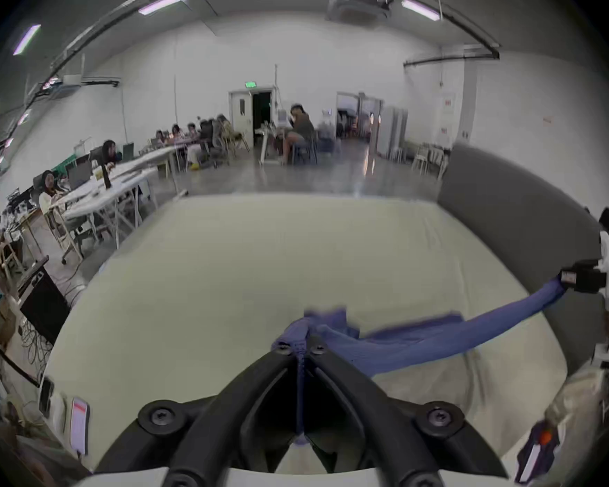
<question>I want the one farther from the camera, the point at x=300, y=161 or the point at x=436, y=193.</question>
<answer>the point at x=300, y=161</answer>
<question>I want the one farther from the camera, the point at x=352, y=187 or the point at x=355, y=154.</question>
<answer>the point at x=355, y=154</answer>
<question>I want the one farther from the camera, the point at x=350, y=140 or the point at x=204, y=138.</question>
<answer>the point at x=350, y=140</answer>
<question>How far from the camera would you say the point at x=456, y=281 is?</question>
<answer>~62 cm</answer>
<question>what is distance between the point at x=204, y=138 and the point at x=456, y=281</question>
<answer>~463 cm</answer>
